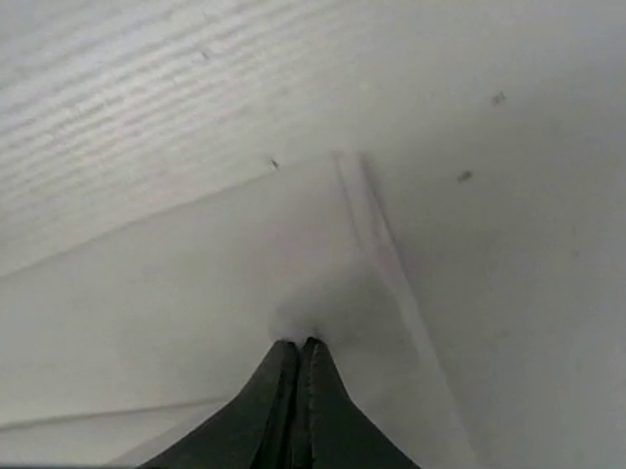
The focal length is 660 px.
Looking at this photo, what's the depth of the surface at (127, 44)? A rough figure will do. Depth: 17 centimetres.
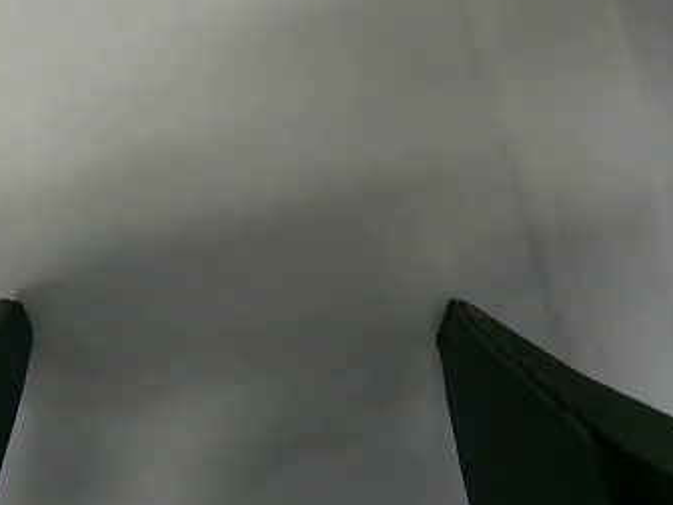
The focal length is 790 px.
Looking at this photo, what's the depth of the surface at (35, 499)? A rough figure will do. Depth: 16 centimetres.
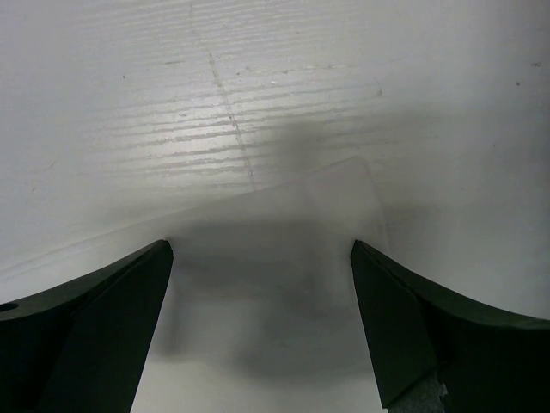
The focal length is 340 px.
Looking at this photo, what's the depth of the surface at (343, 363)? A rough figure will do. Depth: 16 centimetres.
